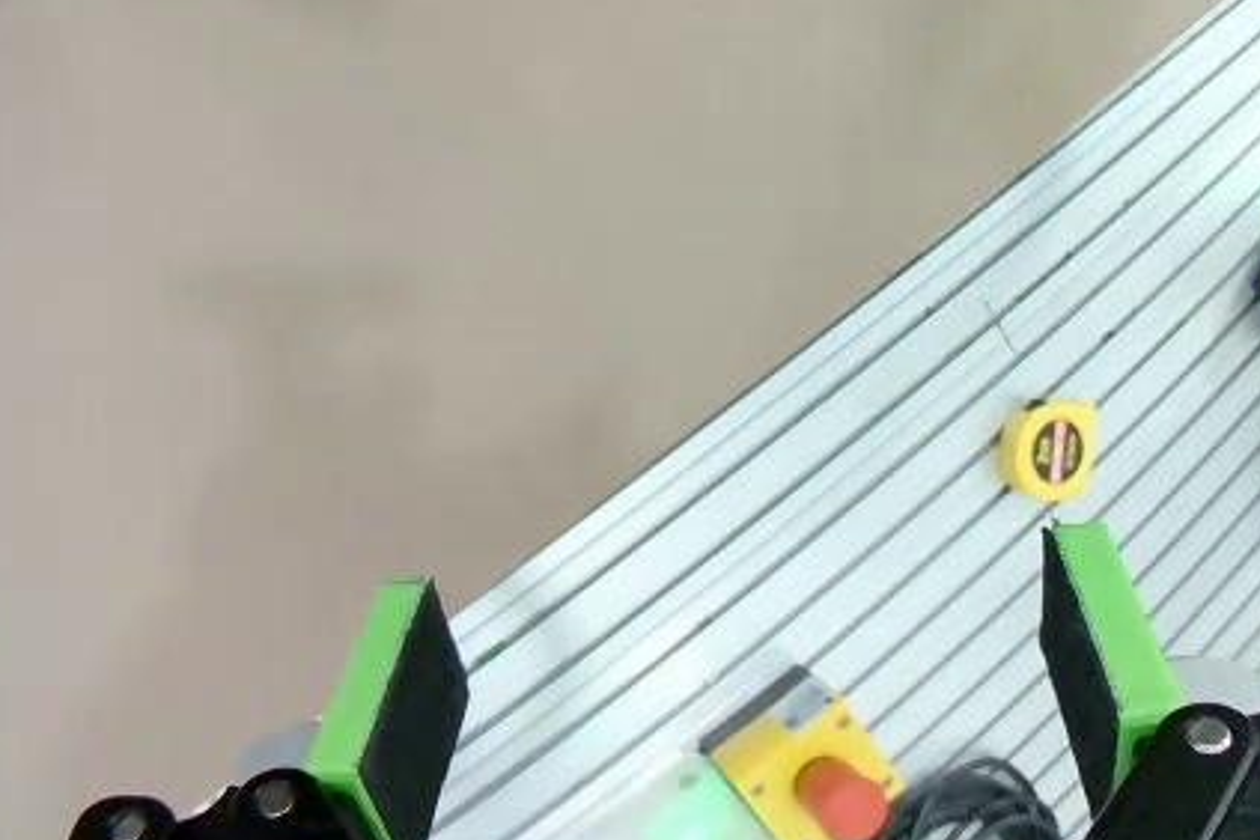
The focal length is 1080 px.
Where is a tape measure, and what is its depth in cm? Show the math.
Pixel: (1047, 442)
Opposite edges: (1048, 403), (1048, 501)
Apparent span = 501 - 403 = 98 px
True span ≈ 5.9 cm
Depth = focal length × true span / apparent span = 1080 × 5.9 / 98 = 65.0 cm
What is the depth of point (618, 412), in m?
0.412
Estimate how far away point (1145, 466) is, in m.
0.675
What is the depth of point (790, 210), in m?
0.439
